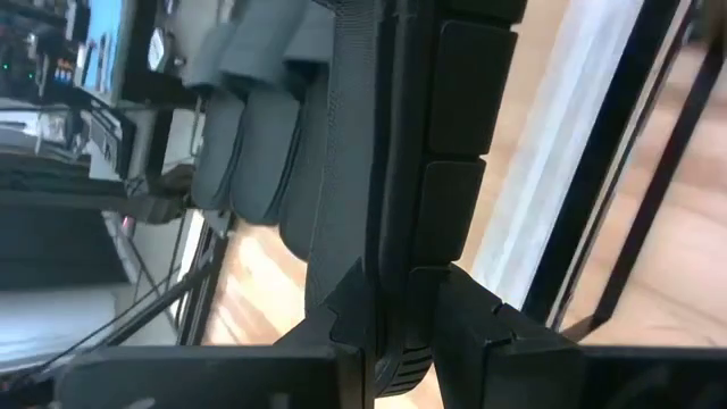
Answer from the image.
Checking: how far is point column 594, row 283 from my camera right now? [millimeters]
299 millimeters.
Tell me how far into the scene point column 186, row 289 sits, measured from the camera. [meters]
0.710 meters.
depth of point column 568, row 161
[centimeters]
18.2 centimeters.
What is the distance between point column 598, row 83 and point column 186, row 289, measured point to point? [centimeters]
73.5 centimeters.
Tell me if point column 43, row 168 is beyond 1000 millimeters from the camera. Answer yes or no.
No.
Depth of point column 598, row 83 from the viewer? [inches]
6.9 inches.
